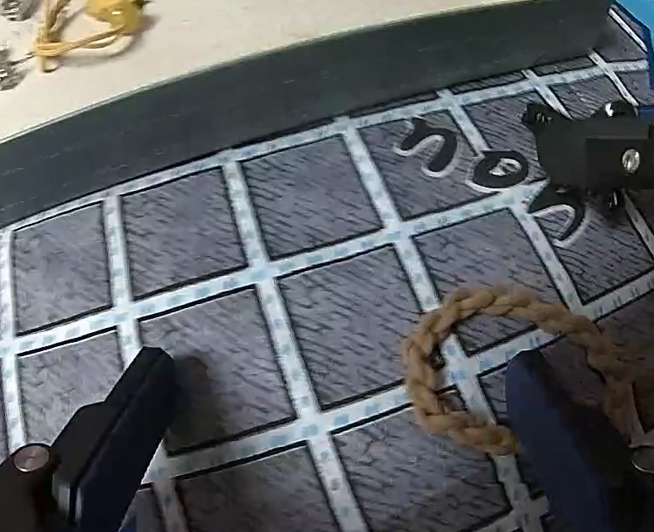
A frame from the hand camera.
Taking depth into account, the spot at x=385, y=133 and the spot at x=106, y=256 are 9.5 cm apart.
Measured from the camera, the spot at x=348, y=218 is 14.5 cm away.
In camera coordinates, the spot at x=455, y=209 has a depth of 14.6 cm.
